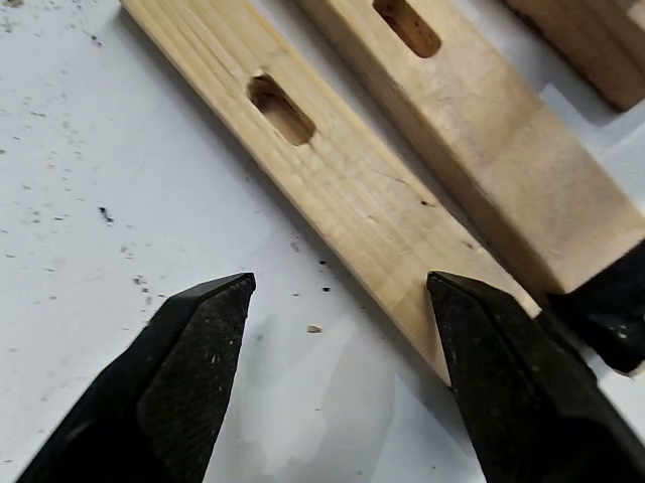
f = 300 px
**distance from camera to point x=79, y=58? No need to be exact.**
0.14 m.

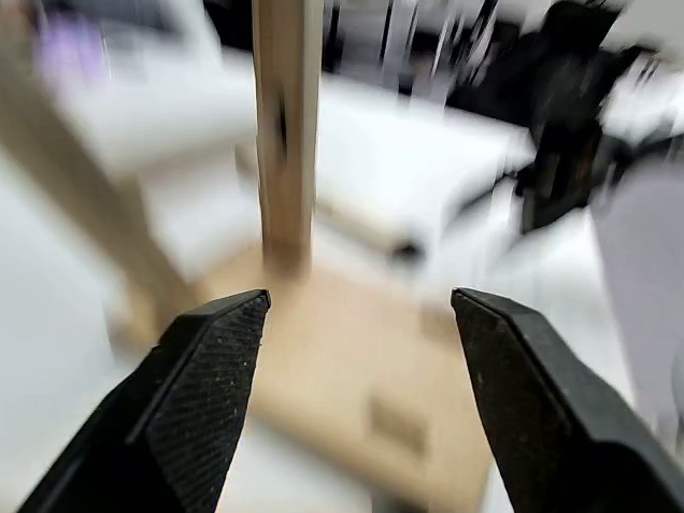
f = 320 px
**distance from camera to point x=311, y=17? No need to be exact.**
0.17 m.

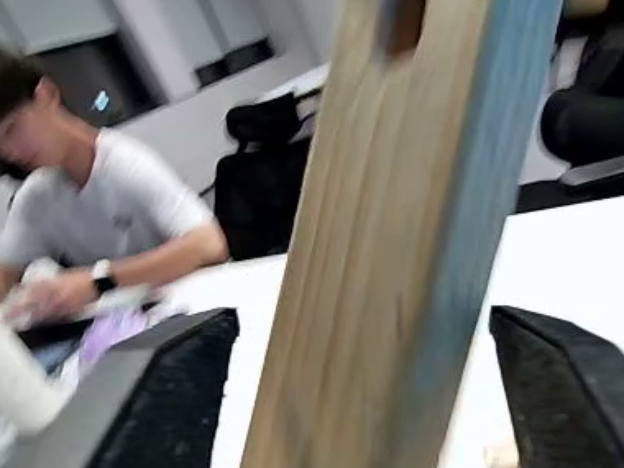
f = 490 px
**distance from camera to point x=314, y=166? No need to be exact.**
0.11 m.

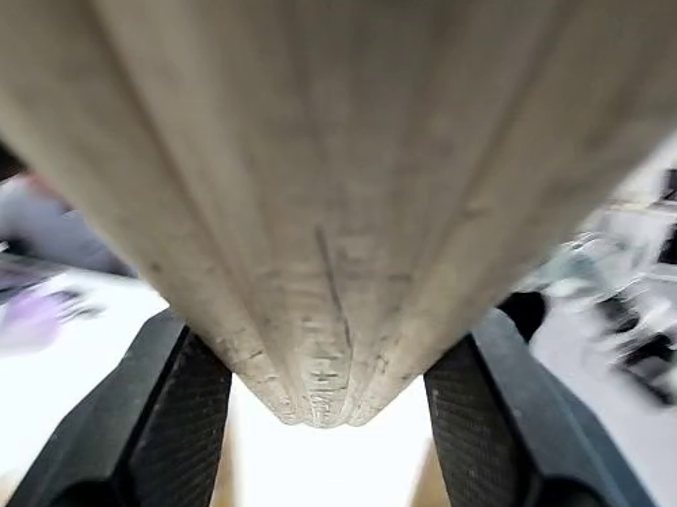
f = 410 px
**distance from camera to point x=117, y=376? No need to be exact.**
0.06 m.

